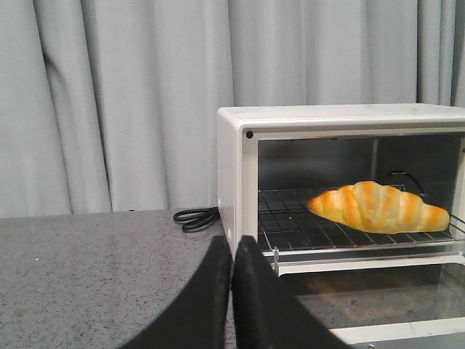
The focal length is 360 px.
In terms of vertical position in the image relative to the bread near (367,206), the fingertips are further down.
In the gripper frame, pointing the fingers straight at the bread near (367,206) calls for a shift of 15.3 cm to the right and 11.6 cm down.
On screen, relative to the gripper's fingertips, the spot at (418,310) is lower.
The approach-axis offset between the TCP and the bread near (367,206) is 25.6 cm.
